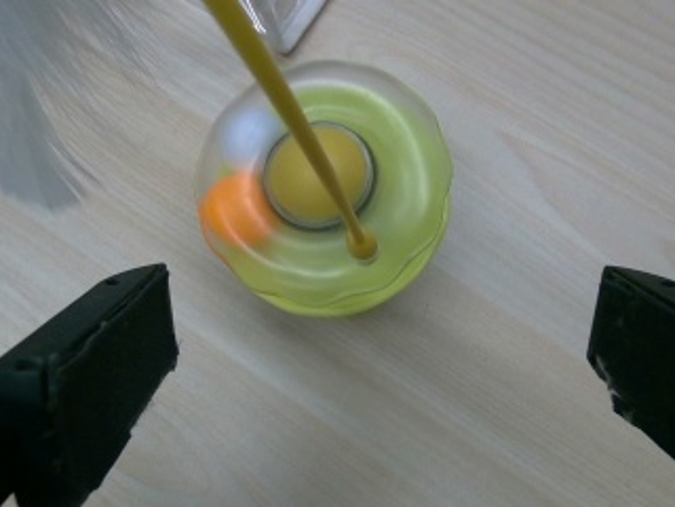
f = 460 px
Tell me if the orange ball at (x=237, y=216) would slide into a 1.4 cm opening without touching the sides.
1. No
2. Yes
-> 1. No
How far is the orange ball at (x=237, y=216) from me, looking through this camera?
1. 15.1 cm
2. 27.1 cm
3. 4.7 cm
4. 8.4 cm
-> 1. 15.1 cm
